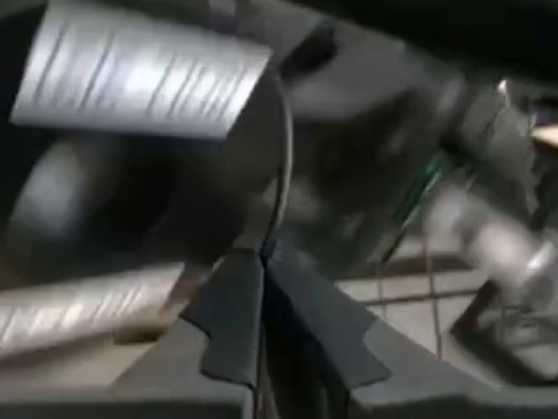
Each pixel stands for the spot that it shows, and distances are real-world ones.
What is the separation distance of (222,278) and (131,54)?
1.68 inches

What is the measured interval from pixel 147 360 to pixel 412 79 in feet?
0.33

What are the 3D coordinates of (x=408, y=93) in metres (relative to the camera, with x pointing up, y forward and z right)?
(0.028, 0.140, 0.031)

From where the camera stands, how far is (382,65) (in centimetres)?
14.2

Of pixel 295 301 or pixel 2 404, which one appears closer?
pixel 2 404

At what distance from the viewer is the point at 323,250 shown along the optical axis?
151mm

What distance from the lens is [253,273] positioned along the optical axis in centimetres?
9.1

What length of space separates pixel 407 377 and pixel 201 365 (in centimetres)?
2.2

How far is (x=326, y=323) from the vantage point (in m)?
0.07

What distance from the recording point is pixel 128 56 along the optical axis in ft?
0.32

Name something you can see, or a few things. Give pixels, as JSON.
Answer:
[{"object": "strand", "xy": [285, 189]}]

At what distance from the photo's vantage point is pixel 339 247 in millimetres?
152

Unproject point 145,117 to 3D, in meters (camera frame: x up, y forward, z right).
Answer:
(0.018, 0.105, -0.026)

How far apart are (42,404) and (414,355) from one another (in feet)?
0.15

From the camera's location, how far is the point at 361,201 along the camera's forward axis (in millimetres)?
149

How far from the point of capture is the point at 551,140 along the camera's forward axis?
212.3 centimetres

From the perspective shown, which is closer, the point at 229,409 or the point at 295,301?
the point at 229,409
